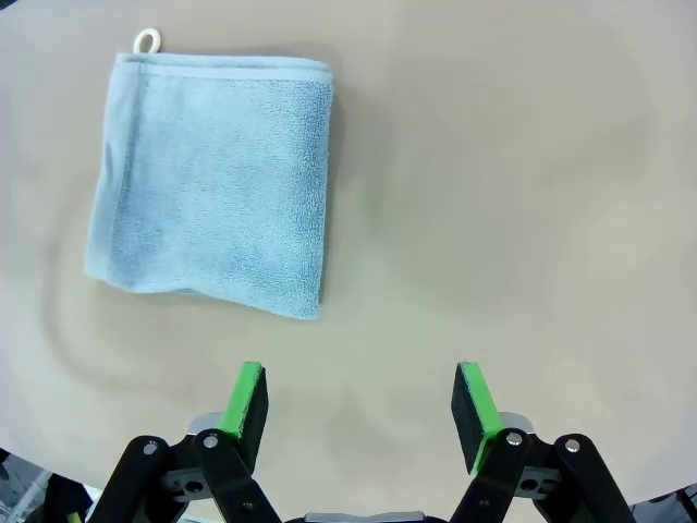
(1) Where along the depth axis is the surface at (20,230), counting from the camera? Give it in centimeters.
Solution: About 29.3 centimeters
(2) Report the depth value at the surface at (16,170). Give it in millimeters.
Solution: About 273 millimeters
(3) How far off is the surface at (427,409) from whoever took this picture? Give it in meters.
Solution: About 0.318 meters
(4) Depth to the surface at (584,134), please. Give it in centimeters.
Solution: About 23.9 centimeters
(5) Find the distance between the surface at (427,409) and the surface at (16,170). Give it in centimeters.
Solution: About 44.5 centimeters
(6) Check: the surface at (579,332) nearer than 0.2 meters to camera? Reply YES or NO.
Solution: NO
